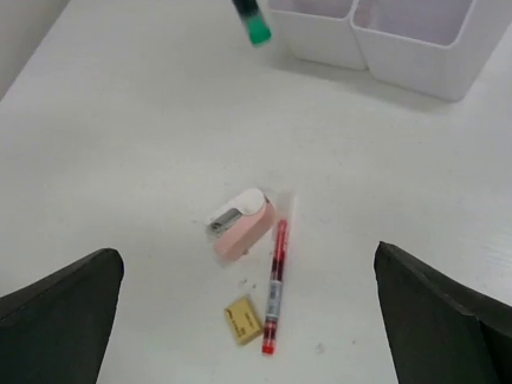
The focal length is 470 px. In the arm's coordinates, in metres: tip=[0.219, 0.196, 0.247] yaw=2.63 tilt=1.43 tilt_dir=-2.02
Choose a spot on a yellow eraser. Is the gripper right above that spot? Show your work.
Yellow eraser: at (241, 317)
Going straight down, the gripper lands at: (392, 376)
Gap right in the picture ~ -0.111 m
Gap up in the picture ~ 0.052 m
Picture right, in the arm's axes = (cos(yaw), sin(yaw)) = (cos(2.63), sin(2.63)) = (-0.872, 0.490)
Picture up, in the arm's axes = (-sin(yaw), cos(yaw)) = (-0.490, -0.872)
Move = gap right * picture right + gap up * picture up = -0.111 * (-0.872, 0.490) + 0.052 * (-0.490, -0.872) = (0.071, -0.100) m
Target = tip + move = (0.219, 0.196) + (0.071, -0.100) = (0.290, 0.096) m
Length of the move = sqrt(0.071**2 + (-0.100)**2) = 0.123 m
Lined up (within 0.02 m)? 0.123 >= 0.02, so no
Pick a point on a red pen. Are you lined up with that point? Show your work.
Red pen: at (286, 200)
Going straight down, the gripper lands at: (392, 376)
Gap right in the picture ~ -0.071 m
Gap up in the picture ~ 0.156 m
Picture right, in the arm's axes = (cos(yaw), sin(yaw)) = (cos(2.63), sin(2.63)) = (-0.872, 0.490)
Picture up, in the arm's axes = (-sin(yaw), cos(yaw)) = (-0.490, -0.872)
Move = gap right * picture right + gap up * picture up = -0.071 * (-0.872, 0.490) + 0.156 * (-0.490, -0.872) = (-0.015, -0.171) m
Target = tip + move = (0.219, 0.196) + (-0.015, -0.171) = (0.204, 0.025) m
Length of the move = sqrt((-0.015)**2 + (-0.171)**2) = 0.172 m
Lined up (within 0.02 m)? 0.172 >= 0.02, so no
